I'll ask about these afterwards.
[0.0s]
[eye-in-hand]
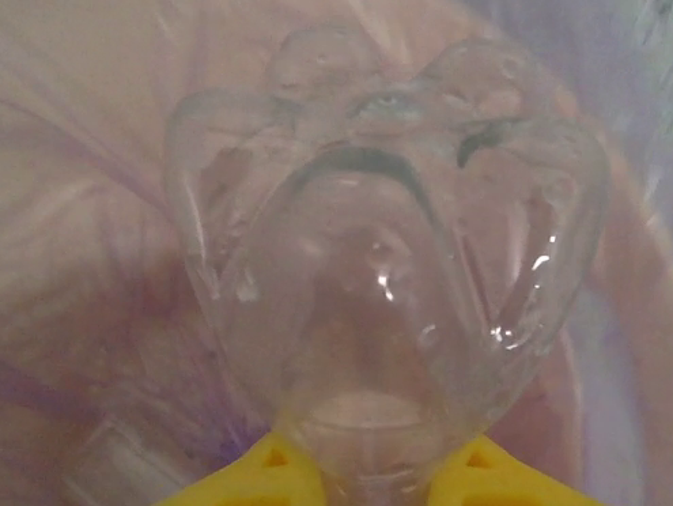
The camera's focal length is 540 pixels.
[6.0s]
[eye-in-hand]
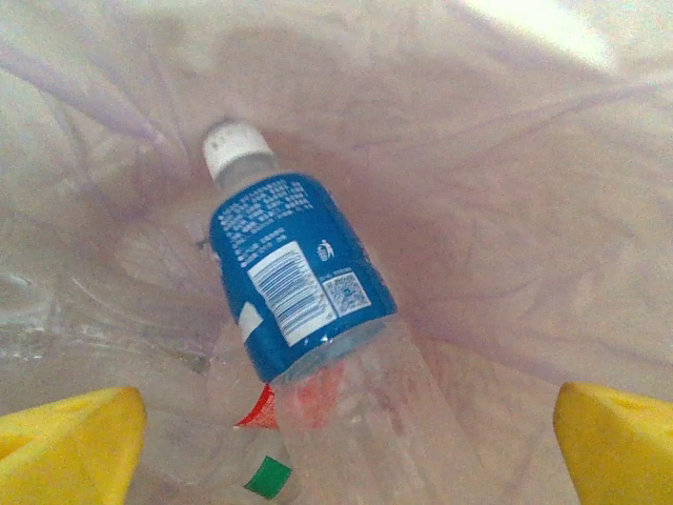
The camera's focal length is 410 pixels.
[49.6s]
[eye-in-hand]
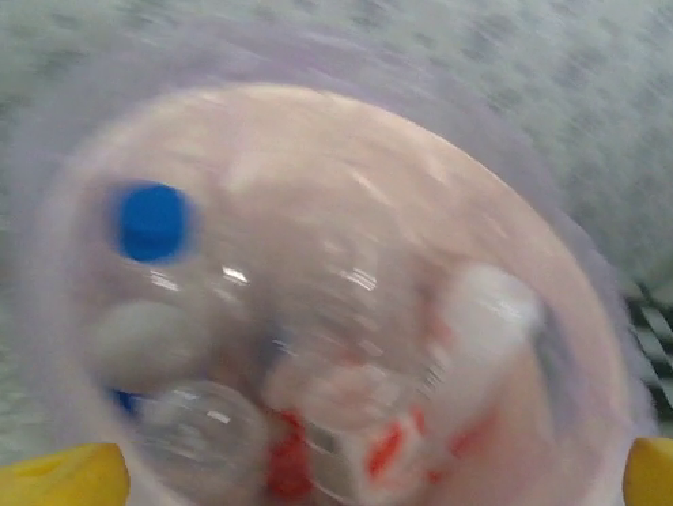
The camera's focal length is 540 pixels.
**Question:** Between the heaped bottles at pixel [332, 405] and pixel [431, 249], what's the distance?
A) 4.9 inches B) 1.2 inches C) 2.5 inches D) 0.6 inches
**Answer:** A)

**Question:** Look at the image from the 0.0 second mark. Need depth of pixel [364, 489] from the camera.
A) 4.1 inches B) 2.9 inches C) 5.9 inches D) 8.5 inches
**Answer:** B)

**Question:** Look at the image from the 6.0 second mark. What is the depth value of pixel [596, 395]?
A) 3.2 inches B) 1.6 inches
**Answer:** A)

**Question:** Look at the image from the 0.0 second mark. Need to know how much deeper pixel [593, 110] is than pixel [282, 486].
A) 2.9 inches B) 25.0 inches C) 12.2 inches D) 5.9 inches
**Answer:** C)

